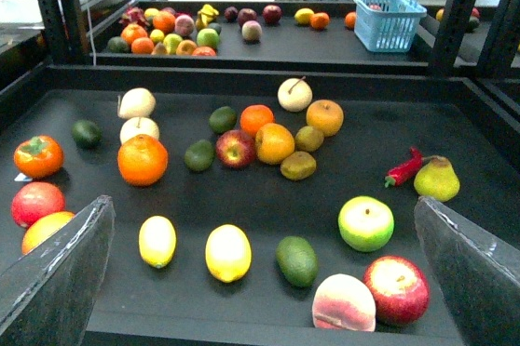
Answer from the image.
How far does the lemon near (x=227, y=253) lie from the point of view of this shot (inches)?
Seen from the camera, the lemon near (x=227, y=253) lies at a depth of 20.7 inches.
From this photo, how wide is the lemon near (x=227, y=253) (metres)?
A grasp on the lemon near (x=227, y=253) requires a jaw opening of about 0.068 metres.
